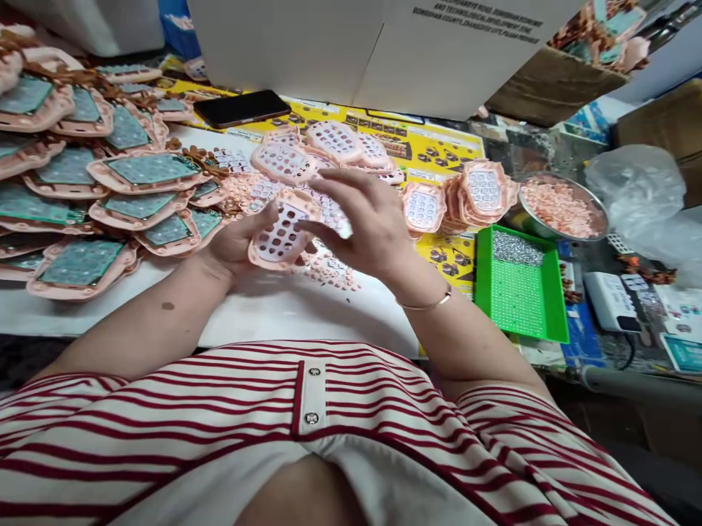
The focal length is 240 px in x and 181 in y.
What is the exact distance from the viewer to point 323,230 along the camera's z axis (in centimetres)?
20.7

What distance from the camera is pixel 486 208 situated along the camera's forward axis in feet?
1.270

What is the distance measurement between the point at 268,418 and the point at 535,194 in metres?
0.653

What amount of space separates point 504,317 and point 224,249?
452 mm

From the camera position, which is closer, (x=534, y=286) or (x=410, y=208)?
(x=410, y=208)

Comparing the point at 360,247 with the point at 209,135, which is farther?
the point at 209,135

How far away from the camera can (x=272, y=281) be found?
0.322 meters

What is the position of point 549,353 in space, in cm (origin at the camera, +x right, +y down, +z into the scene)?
(33.7, 20.7, 44.7)

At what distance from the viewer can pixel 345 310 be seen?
13.59 inches

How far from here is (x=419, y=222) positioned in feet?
1.249

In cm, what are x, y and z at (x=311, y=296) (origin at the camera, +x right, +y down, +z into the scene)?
(-5.8, 6.3, 33.4)

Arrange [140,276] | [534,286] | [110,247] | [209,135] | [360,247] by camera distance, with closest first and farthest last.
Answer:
[360,247]
[110,247]
[140,276]
[209,135]
[534,286]

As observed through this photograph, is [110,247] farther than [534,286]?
No

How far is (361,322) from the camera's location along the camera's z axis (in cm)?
34.7

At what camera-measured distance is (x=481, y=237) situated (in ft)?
1.530

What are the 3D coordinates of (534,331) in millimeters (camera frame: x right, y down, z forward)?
(306, 155, 438)

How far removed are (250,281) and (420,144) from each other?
1.735ft

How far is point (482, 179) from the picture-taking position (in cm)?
39.4

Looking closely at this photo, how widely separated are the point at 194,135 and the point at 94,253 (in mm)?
305

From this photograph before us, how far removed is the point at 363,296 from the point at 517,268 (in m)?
0.314

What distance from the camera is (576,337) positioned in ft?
1.591

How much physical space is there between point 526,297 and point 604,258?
1.100ft

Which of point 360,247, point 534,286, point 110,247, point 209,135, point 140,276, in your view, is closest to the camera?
point 360,247
